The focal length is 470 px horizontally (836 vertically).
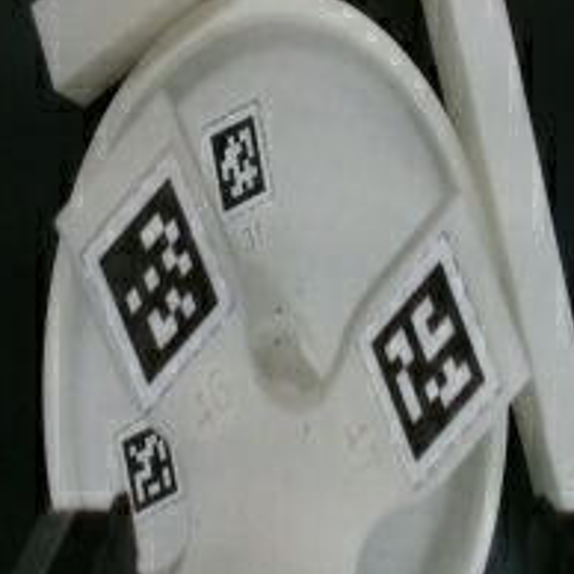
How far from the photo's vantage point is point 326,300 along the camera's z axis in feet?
0.71

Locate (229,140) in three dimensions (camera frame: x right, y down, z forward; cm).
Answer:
(-2.6, -3.8, 21.4)

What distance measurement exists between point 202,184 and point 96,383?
130 mm

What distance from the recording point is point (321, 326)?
0.717 feet

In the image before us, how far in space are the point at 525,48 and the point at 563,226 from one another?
50 millimetres

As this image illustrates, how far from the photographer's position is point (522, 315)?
19.5cm

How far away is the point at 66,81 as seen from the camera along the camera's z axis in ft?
0.62

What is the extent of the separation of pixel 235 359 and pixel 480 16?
0.452 ft

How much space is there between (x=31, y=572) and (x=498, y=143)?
18.2 cm

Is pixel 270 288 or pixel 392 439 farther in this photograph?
pixel 270 288

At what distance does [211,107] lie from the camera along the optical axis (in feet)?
0.70

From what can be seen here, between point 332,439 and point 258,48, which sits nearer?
point 332,439

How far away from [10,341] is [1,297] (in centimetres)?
1.2

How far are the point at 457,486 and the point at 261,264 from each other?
0.354ft

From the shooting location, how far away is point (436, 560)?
217mm

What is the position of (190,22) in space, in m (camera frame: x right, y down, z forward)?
(-0.040, -0.063, 0.199)

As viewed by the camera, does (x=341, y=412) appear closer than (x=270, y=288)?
Yes

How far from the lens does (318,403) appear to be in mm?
109

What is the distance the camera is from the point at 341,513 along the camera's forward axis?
11.0 cm

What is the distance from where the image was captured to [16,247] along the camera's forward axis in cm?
22.1

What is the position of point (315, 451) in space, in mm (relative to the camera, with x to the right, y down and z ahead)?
(7, 22, 109)
